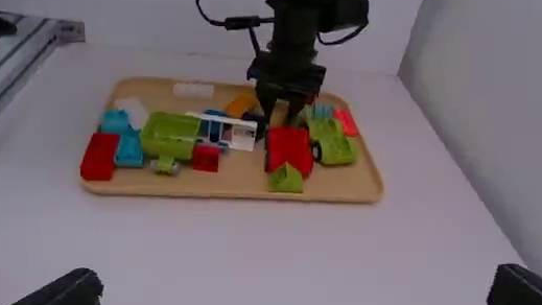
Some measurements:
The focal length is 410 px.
Looking down the gripper's axis, the fingertips are behind the small red block at [97, 168] by 13.2 inches.
Relative to my fingers, the small red block at [97, 168] is on my left.
